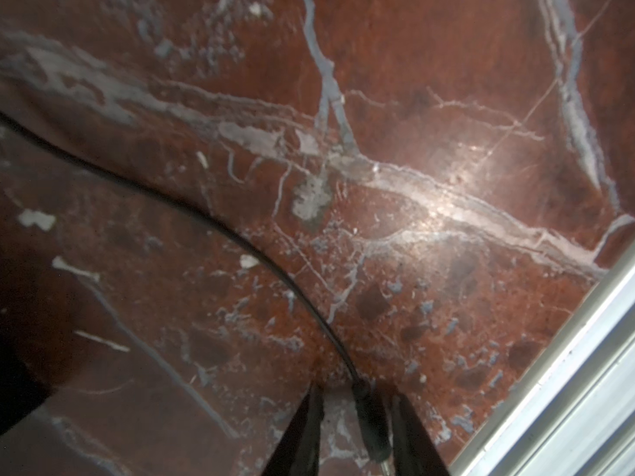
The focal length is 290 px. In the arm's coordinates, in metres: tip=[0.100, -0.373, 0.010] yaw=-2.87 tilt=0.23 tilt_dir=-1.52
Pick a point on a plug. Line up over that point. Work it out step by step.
Plug: at (371, 429)
Spot straight below the gripper: (352, 411)
Offset right in the image ≈ 0.006 m
Offset up in the image ≈ -0.005 m
Image right, in the arm's axes = (cos(yaw), sin(yaw)) = (cos(-2.87), sin(-2.87)) = (-0.963, -0.268)
Image up, in the arm's axes = (-sin(yaw), cos(yaw)) = (0.268, -0.963)
Move = offset right × image right + offset up × image up = 0.006 × (-0.963, -0.268) + (-0.005) × (0.268, -0.963) = (-0.007, 0.003) m
Target = tip + move = (0.100, -0.373) + (-0.007, 0.003) = (0.093, -0.370) m
Length of the move = √((-0.007)² + 0.003²) = 0.008 m
Lined up to begin with (within 0.02 m)? 0.008 < 0.02, so yes
